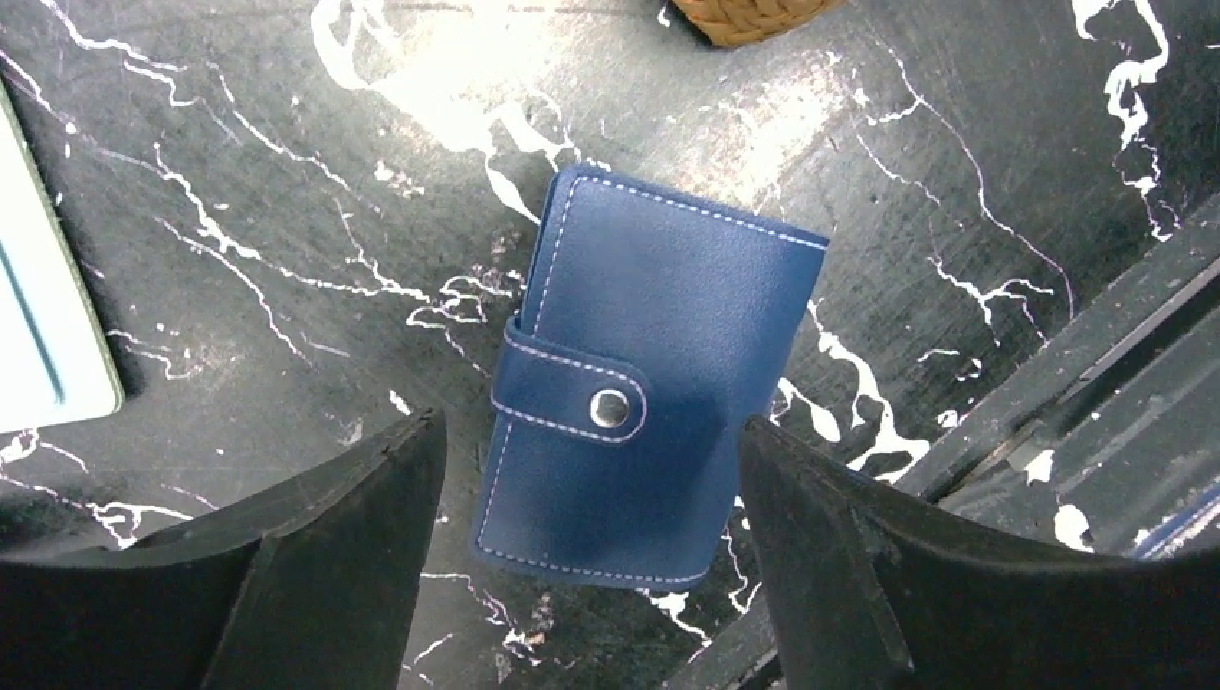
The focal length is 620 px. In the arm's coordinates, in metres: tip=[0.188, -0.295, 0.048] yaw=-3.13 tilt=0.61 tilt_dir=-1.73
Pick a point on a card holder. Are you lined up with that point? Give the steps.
Card holder: at (655, 381)
Where the gripper would land, going straight down: (587, 419)
Error right in the image ≈ 0.017 m
Error up in the image ≈ 0.009 m
Image right, in the arm's axes = (cos(yaw), sin(yaw)) = (cos(-3.13), sin(-3.13)) = (-1.000, -0.012)
Image up, in the arm's axes = (-sin(yaw), cos(yaw)) = (0.012, -1.000)
Move = error right × image right + error up × image up = 0.017 × (-1.000, -0.012) + 0.009 × (0.012, -1.000) = (-0.017, -0.009) m
Goal = tip + move = (0.188, -0.295) + (-0.017, -0.009) = (0.171, -0.304) m
Length of the move = √((-0.017)² + (-0.009)²) = 0.019 m
Lined up (within 0.02 m)? 0.019 < 0.02, so yes
